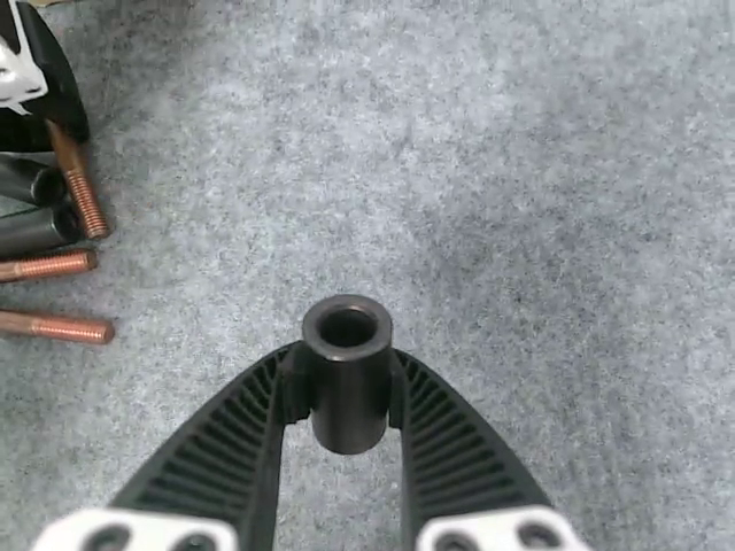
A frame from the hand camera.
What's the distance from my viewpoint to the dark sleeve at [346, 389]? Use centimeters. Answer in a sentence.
The dark sleeve at [346, 389] lies at roughly 11.4 cm from the camera.

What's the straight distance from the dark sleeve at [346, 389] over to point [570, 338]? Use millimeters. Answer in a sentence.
Measured in 3D, the distance from the dark sleeve at [346, 389] to point [570, 338] is 123 mm.

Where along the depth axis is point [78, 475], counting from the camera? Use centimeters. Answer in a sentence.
The distance from the camera to point [78, 475] is 21.0 cm.

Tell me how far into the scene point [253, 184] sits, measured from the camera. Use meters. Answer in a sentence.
The camera sees point [253, 184] at a depth of 0.224 m.

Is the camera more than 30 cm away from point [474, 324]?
nope

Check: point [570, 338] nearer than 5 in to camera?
nope

